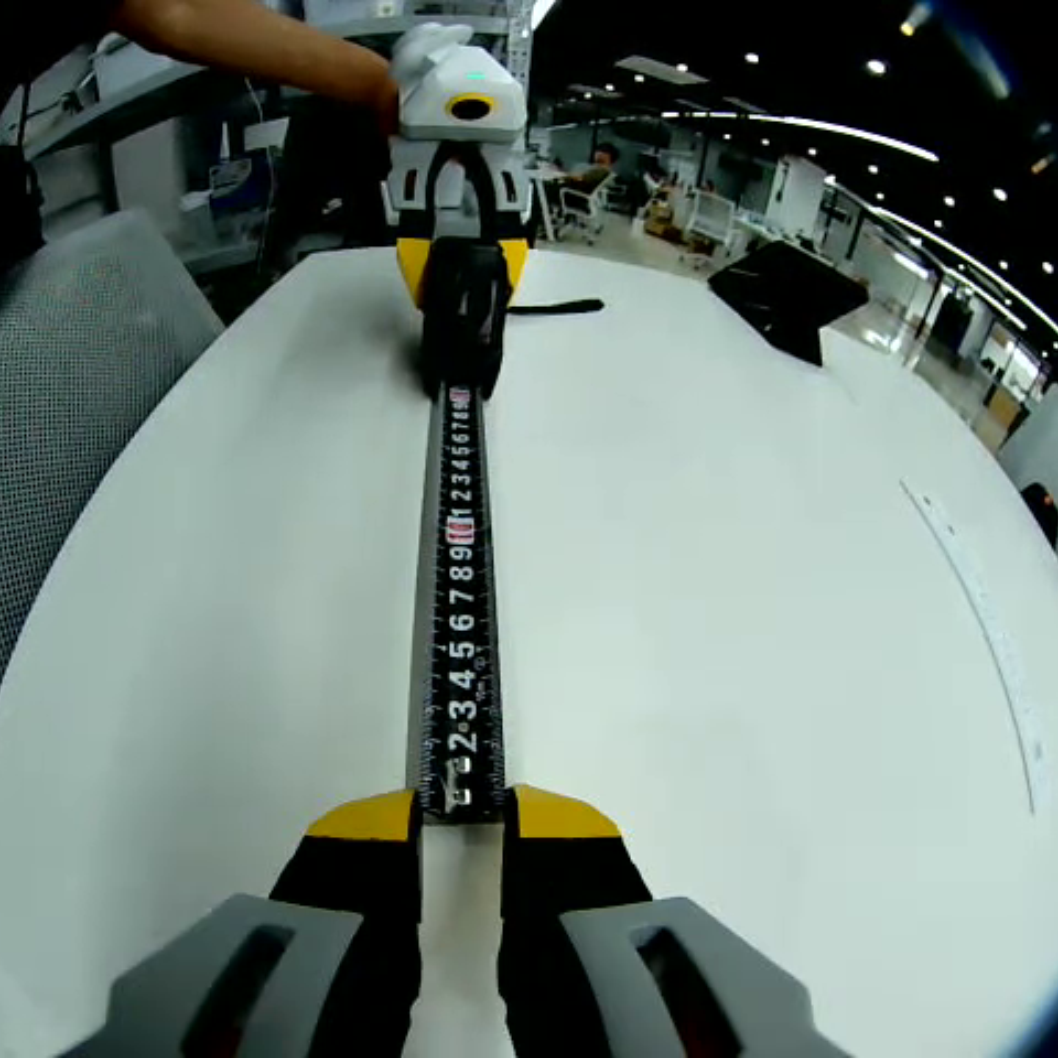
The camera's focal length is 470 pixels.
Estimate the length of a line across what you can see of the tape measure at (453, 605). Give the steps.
Actual size ≈ 2.2 cm
Opposite edges: (428, 605), (494, 605)
Apparent size = 494 - 428 = 66 px
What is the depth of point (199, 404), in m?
0.245
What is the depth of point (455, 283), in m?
0.211
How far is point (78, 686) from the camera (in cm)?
13.0
